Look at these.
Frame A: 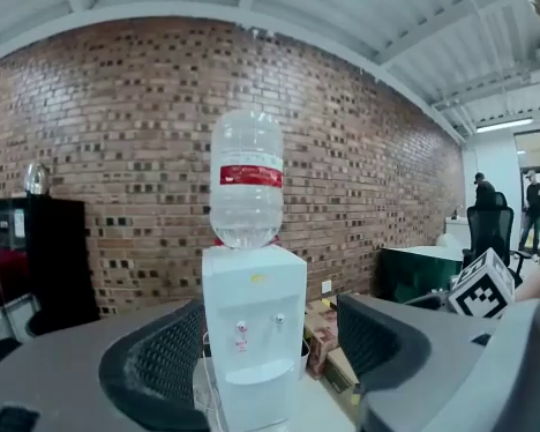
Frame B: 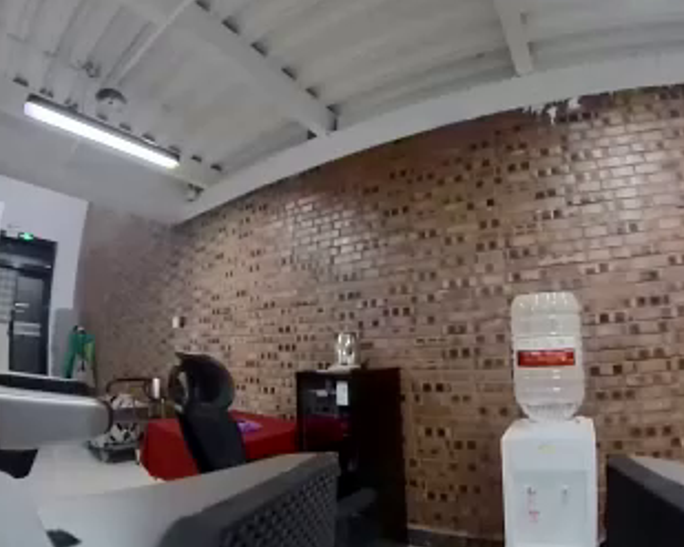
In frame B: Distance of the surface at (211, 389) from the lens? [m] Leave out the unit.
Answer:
0.975
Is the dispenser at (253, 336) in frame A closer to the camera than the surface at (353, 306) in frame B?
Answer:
Yes.
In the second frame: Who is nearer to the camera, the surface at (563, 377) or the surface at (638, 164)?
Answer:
surface at (563, 377)
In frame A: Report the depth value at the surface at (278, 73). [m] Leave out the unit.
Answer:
1.036
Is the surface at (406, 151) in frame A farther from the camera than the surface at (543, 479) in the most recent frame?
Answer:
Yes.
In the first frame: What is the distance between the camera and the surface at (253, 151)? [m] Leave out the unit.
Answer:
0.466
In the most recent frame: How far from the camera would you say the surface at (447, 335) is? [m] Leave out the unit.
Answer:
1.621
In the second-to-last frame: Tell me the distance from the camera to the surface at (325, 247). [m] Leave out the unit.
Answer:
1.236
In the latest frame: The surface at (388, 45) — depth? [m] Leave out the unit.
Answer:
1.790
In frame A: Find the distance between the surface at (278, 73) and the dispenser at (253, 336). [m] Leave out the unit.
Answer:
1.504
